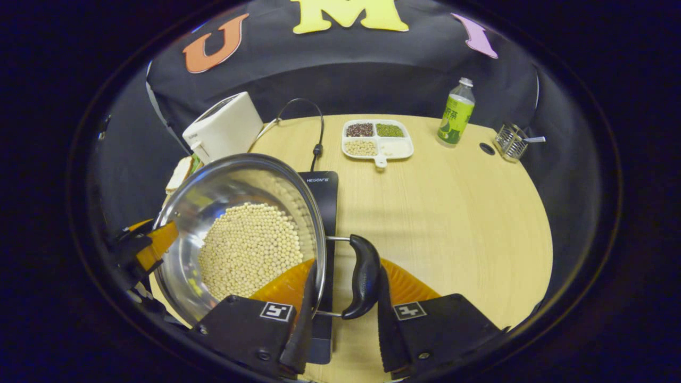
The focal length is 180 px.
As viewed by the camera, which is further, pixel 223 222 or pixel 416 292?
pixel 223 222

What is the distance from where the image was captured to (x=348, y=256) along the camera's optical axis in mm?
243

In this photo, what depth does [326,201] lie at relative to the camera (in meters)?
0.244

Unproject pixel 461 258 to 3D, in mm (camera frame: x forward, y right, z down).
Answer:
(217, 199, 119)

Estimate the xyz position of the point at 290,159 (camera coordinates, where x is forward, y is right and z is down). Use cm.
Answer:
(38.1, -12.1, -9.6)

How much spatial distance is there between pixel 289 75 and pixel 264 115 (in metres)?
0.203

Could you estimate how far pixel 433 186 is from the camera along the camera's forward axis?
0.306 metres

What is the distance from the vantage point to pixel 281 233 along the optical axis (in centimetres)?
20.3

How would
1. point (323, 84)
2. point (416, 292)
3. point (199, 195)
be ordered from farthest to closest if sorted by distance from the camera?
point (323, 84), point (199, 195), point (416, 292)

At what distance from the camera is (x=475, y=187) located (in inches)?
11.46

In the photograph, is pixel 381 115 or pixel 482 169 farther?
pixel 381 115

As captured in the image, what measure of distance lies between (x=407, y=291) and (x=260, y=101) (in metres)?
0.693

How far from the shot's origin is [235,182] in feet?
0.711

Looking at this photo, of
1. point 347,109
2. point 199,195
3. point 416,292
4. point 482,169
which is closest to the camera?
point 416,292

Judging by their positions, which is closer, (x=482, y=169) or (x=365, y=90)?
(x=482, y=169)

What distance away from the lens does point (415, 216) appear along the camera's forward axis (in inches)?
10.83

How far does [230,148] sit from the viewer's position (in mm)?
327

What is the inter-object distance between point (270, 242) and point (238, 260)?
57mm

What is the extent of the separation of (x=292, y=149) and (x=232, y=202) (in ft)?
0.758

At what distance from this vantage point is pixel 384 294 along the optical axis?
0.085 m

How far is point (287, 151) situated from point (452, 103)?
0.418m

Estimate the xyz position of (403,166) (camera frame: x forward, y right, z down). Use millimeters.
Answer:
(343, 131, -71)

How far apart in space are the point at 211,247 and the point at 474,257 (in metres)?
0.431
